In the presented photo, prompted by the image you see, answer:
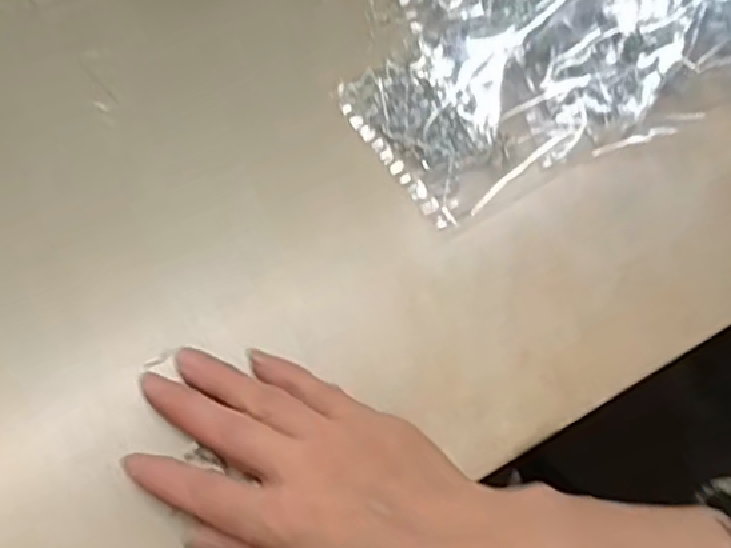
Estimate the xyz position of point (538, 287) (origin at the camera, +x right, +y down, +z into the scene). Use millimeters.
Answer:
(80, 9, 356)

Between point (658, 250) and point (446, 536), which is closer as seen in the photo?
point (446, 536)

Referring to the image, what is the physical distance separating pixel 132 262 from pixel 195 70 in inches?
4.30

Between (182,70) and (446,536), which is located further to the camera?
(182,70)

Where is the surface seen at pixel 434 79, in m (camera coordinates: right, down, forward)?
(0.034, -0.092, 0.397)

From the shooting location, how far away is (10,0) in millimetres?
414

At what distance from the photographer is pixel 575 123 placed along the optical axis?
0.389m

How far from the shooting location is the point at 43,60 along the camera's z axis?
1.321 ft

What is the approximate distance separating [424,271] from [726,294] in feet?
0.458

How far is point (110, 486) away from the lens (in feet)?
0.995

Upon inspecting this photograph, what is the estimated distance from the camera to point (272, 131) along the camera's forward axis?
39.1cm

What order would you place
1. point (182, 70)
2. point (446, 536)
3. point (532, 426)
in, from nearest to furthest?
1. point (446, 536)
2. point (532, 426)
3. point (182, 70)

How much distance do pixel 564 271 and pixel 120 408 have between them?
0.691 ft

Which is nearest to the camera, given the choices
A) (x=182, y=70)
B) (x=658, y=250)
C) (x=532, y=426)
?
(x=532, y=426)

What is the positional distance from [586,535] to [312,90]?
0.254 metres

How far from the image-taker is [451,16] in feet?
1.349

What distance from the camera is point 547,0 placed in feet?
1.341

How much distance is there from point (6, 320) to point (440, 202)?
0.206m

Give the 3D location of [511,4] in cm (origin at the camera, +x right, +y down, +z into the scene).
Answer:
(7.3, -13.0, 41.1)

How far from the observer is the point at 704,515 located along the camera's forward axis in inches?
10.53

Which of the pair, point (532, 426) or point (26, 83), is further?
point (26, 83)

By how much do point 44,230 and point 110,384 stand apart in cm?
9.0

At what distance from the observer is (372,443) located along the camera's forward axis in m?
0.285
